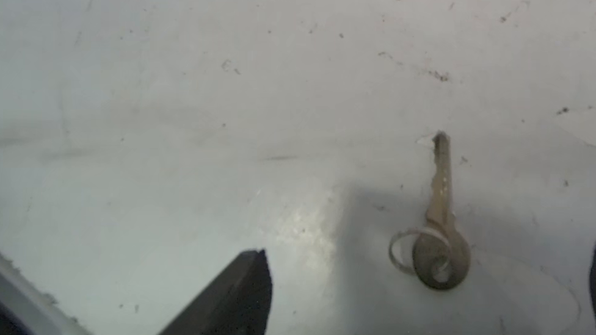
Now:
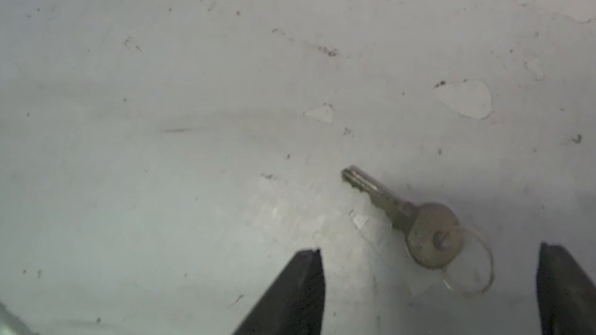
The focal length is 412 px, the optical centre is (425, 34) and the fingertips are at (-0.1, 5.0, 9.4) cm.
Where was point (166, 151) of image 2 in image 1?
[269, 179]
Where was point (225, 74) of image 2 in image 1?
[330, 99]
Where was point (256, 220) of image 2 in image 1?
[370, 255]
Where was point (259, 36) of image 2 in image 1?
[365, 60]
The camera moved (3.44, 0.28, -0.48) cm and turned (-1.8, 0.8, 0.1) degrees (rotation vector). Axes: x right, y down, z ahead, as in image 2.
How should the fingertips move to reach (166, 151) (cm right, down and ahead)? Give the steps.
Match in image 1: (269, 179)
Lens distortion: small
With the camera's turn undone = (269, 179) rotated by (1.8, -0.8, -0.1) degrees = (264, 166)
Disparity in x = 264 - 166 = 98 px
Pixels from centre = 264 - 425 = -161 px
Depth = (focal length × move right - pixels from centre × move ahead) / disparity = (412 × 3.44 - (-161) × (-0.48)) / 98 = (1417.28 - 77.28) / 98 = 1340 / 98 = 13.7 cm
Right of the camera ≈ -8.6 cm
Down from the camera ≈ 3.6 cm
From the fingertips = (right, down, depth) - fingertips = (-8.6, 3.6, 13.7) - (-0.1, 5.0, 9.4) = (-8.5, -1.4, 4.3) cm
Would closing now pinch that exact spot? no
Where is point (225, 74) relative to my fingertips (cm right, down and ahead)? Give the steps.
Match in image 1: (330, 99)
Lens distortion: small
With the camera's turn undone = (330, 99) rotated by (1.8, -0.8, -0.1) degrees = (324, 86)
Disparity in x = 324 - 225 = 99 px
Pixels from centre = 324 - 425 = -101 px
Depth = (focal length × move right - pixels from centre × move ahead) / disparity = (412 × 3.44 - (-101) × (-0.48)) / 99 = (1417.28 - 48.48) / 99 = 1368.8 / 99 = 13.8 cm
Right of the camera = (x - centre x) × depth / focal length = (225 - 425) × 13.8 / 412 = -6.7 cm
Down from the camera = (y - centre y) × depth / focal length = (74 - 34) × 13.8 / 412 = 1.3 cm
From the fingertips = (right, down, depth) - fingertips = (-6.7, 1.3, 13.8) - (-0.1, 5.0, 9.4) = (-6.6, -3.7, 4.4) cm
Would closing now pinch that exact spot? no
